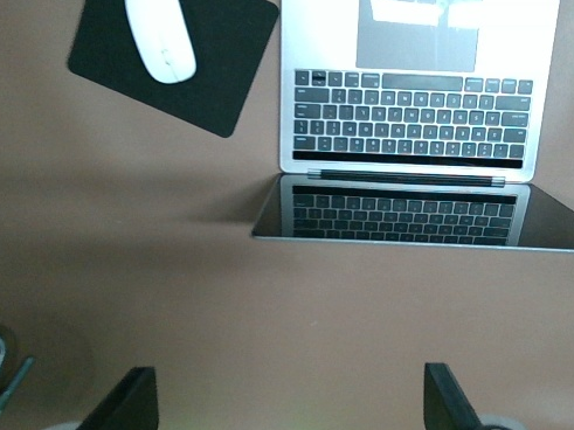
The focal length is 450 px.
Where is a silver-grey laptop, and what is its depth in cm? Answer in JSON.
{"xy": [415, 87], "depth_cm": 51.6}
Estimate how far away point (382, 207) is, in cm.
44.0
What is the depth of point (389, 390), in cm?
61.9
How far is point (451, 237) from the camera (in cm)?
36.7
